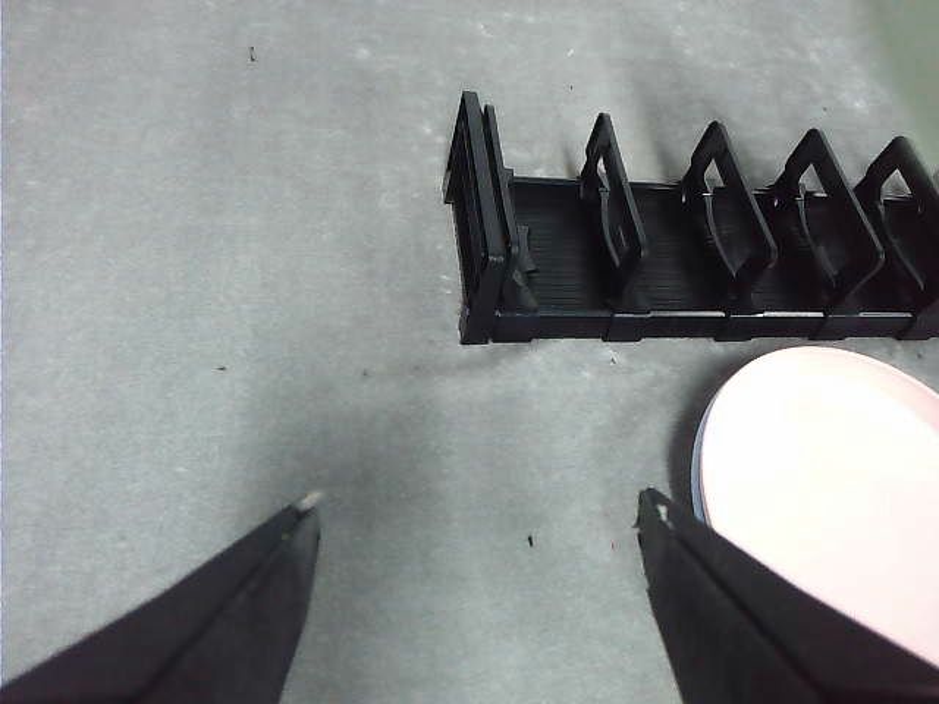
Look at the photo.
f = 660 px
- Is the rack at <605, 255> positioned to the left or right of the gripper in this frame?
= right
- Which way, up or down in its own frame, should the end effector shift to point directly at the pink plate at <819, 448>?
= down
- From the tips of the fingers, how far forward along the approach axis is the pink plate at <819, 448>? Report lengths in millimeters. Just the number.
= 237
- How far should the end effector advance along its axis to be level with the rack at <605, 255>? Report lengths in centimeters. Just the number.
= 30.3
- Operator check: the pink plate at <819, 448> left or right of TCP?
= right
